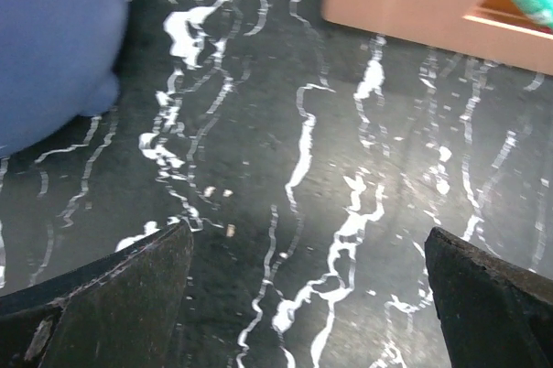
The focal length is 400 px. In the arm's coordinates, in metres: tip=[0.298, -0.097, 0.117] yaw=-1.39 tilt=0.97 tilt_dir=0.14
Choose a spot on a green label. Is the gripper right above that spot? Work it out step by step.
Green label: at (543, 4)
Going straight down, the gripper lands at: (301, 233)
Error right in the image ≈ 0.129 m
Error up in the image ≈ 0.123 m
Image right, in the arm's axes = (cos(yaw), sin(yaw)) = (cos(-1.39), sin(-1.39)) = (0.180, -0.984)
Image up, in the arm's axes = (-sin(yaw), cos(yaw)) = (0.984, 0.180)
Move = error right × image right + error up × image up = 0.129 × (0.180, -0.984) + 0.123 × (0.984, 0.180) = (0.144, -0.105) m
New position = tip + move = (0.298, -0.097) + (0.144, -0.105) = (0.442, -0.202) m
Distance to move = √(0.144² + (-0.105)²) = 0.178 m
Lined up (within 0.02 m)? 0.178 ≥ 0.02, so no
